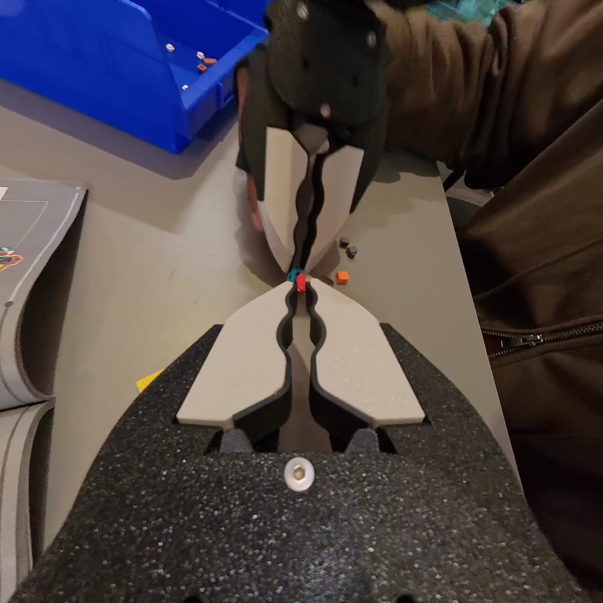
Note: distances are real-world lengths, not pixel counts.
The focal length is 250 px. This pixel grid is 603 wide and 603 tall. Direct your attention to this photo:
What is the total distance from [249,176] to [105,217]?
0.12m

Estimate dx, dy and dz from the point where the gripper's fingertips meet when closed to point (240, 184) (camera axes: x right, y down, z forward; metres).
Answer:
(-0.060, -0.107, 0.107)

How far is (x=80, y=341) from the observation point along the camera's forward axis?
0.16m

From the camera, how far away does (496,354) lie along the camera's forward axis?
262 millimetres

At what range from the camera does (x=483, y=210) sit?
0.31 metres

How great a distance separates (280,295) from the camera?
11.2 centimetres

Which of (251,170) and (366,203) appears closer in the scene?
(251,170)

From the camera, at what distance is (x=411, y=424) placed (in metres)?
0.06

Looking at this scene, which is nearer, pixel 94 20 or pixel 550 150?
pixel 94 20

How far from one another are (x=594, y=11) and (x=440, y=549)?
0.41m

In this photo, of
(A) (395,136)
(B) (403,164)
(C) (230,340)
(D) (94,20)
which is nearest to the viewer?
(C) (230,340)

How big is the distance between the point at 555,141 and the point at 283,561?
37.9 centimetres

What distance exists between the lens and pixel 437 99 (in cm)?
27.7

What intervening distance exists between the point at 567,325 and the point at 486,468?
0.780 ft

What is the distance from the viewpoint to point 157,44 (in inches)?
6.41

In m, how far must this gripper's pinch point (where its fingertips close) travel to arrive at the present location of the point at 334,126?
0.10

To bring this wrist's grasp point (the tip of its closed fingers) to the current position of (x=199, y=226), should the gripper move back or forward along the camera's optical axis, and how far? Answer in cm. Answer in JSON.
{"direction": "forward", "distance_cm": 7.4}

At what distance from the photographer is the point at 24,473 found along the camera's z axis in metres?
0.11

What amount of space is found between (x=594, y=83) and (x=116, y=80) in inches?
16.44

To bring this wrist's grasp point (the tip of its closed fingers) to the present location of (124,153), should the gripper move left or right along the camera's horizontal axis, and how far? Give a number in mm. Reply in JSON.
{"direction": "left", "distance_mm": 159}

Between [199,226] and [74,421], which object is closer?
[74,421]

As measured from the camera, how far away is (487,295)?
0.28 meters

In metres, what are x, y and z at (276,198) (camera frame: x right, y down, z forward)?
(-0.016, -0.066, 0.162)

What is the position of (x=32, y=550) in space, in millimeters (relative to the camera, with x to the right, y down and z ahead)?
(-125, 116, 118)

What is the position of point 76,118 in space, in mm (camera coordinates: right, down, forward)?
(-205, -166, 231)

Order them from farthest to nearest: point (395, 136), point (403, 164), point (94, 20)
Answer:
1. point (403, 164)
2. point (395, 136)
3. point (94, 20)

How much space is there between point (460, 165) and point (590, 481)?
0.36 m
